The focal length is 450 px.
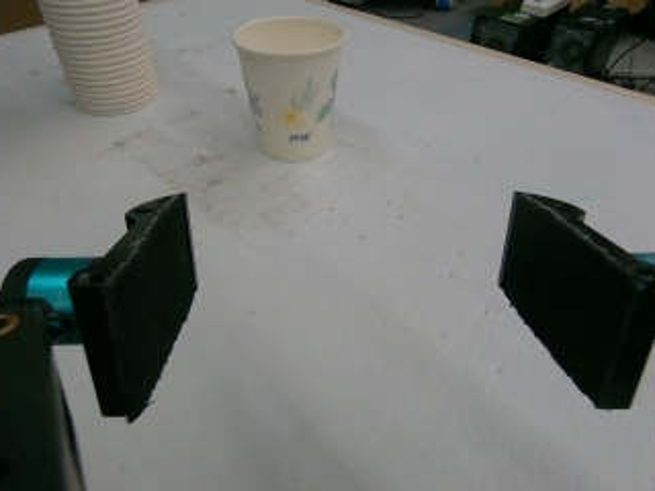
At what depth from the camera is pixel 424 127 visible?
359 millimetres

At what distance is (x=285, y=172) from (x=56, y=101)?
23.8 cm

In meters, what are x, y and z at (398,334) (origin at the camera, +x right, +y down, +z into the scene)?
(0.034, 0.042, 0.213)

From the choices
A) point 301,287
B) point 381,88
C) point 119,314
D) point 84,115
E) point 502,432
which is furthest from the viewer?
point 381,88

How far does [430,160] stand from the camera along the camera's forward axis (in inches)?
12.69

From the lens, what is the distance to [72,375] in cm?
19.3

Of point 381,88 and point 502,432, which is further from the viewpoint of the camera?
point 381,88

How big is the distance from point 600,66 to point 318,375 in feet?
6.185

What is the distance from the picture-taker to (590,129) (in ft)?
1.179

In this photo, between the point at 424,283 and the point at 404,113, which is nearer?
the point at 424,283

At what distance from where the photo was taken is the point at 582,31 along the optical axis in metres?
1.469

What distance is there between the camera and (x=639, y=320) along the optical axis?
75 mm

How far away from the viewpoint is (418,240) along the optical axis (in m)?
0.261

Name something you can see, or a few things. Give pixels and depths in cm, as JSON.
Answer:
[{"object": "upright cup", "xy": [289, 86], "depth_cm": 27.6}]

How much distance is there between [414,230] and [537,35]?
155.6cm

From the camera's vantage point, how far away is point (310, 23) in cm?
30.5

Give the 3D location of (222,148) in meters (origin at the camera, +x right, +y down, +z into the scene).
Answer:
(-0.079, -0.073, 0.331)

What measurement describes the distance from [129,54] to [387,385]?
1.065 feet
